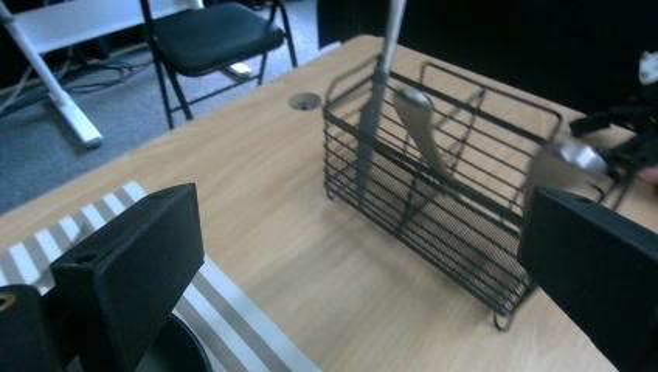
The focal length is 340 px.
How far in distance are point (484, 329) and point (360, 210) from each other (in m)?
0.156

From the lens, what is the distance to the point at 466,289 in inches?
11.59

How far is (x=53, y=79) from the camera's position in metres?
1.424

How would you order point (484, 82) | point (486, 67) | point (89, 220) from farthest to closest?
point (486, 67), point (484, 82), point (89, 220)

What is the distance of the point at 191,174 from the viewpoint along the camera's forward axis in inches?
15.72

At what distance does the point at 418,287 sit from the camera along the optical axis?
0.988 ft

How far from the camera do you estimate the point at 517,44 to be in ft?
3.901

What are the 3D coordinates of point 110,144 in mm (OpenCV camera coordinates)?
(-891, -170, 1365)

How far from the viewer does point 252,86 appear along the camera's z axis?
160.6cm

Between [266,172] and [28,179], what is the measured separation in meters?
1.342

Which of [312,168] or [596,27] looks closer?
[312,168]

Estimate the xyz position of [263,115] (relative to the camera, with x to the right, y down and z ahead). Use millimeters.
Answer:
(-94, -101, 478)

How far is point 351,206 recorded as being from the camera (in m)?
0.364

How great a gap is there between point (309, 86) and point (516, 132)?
1.133 ft

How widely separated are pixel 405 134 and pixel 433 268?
198mm

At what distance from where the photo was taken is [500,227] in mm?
312

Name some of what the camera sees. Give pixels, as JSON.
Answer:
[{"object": "spoon", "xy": [422, 130]}, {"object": "basket", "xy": [441, 192]}]

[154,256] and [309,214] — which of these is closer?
[154,256]
